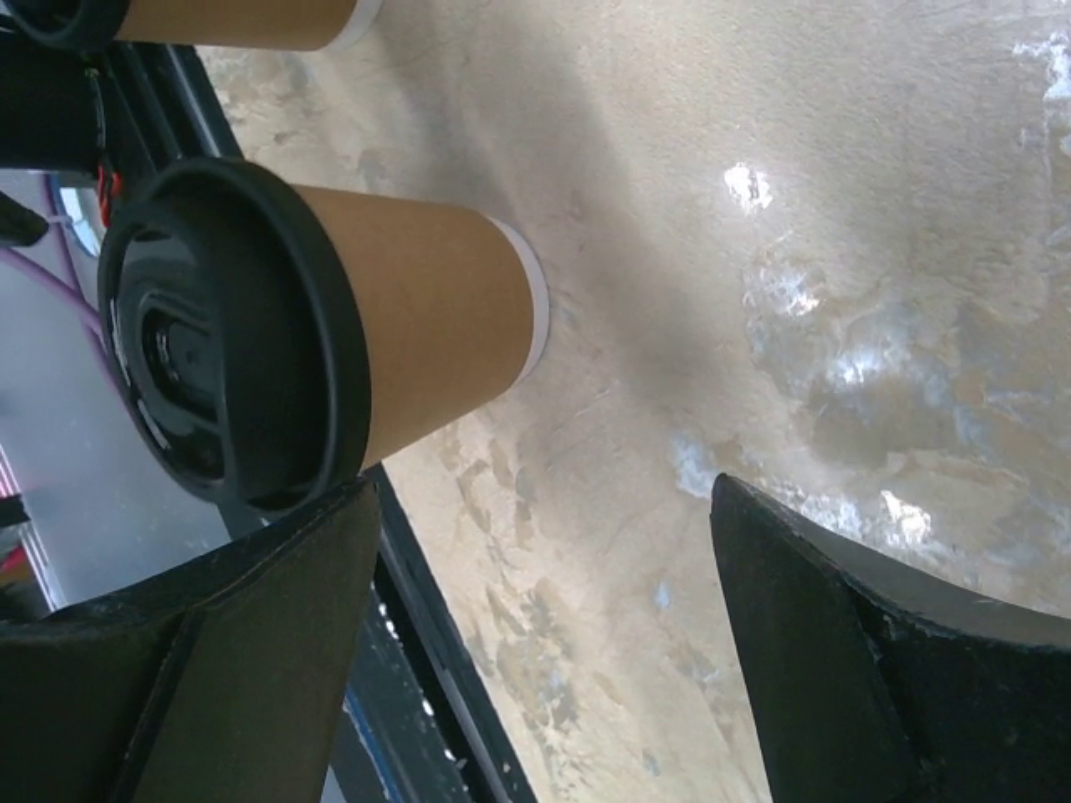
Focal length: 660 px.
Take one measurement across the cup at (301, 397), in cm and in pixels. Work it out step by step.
Real size ≈ 7.6 cm
Edge pixels: (278, 508), (346, 193)
Apparent size = √((346 − 278)² + (508 − 193)²) = 322 px
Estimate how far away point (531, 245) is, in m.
0.212
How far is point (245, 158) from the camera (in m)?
0.295
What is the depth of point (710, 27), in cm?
16.2
